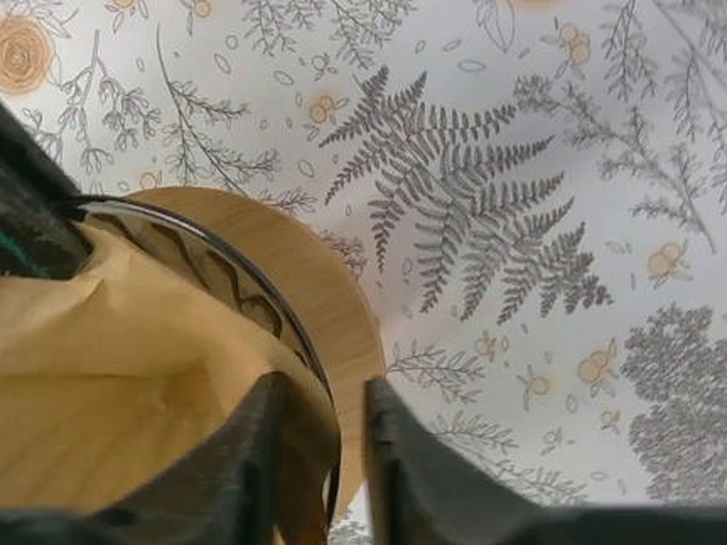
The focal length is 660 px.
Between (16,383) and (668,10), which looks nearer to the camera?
(16,383)

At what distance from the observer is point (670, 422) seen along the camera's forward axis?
0.321 m

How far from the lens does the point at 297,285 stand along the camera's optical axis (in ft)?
0.597

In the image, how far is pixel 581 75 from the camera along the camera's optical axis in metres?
0.317

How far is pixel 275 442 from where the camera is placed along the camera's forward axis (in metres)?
0.127

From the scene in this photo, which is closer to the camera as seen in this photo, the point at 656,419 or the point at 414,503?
the point at 414,503

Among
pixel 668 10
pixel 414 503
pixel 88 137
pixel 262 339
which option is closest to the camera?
pixel 414 503

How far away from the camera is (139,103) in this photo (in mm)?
336

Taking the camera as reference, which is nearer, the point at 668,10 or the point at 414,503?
the point at 414,503

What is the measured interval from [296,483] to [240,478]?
0.051 meters

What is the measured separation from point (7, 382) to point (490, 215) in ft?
0.763

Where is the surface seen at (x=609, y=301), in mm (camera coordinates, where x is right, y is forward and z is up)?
(117, 321, -14)

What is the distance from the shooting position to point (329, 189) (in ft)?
1.082

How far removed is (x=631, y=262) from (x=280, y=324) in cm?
22.5

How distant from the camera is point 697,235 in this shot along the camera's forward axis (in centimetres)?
31.6

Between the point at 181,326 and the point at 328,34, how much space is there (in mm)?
224

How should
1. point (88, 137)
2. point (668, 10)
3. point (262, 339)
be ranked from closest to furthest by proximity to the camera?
point (262, 339) < point (668, 10) < point (88, 137)

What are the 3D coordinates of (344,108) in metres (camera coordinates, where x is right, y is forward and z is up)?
(-0.009, 0.327, 0.079)

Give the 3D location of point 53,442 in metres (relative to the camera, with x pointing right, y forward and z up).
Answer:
(-0.076, 0.155, -0.041)

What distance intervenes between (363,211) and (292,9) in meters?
0.104

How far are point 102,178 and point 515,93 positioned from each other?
0.211m

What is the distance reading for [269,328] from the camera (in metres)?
0.147

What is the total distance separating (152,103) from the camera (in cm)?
33.6
